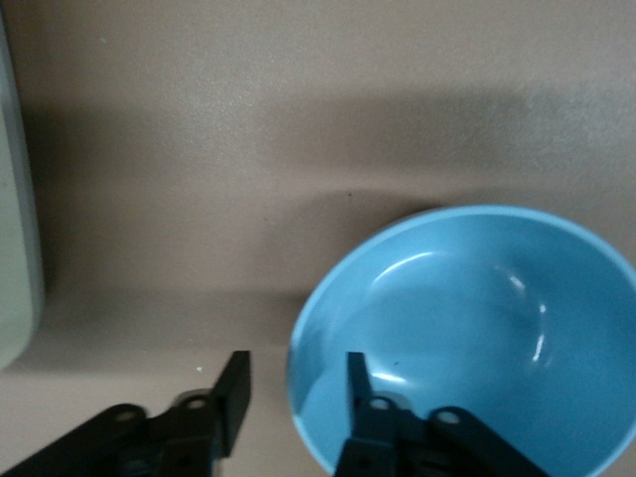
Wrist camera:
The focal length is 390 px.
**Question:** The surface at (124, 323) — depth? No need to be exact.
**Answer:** 20 centimeters

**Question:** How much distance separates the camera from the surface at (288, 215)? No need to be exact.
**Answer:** 18 centimeters

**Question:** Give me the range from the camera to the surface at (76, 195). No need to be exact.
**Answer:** 18 centimeters

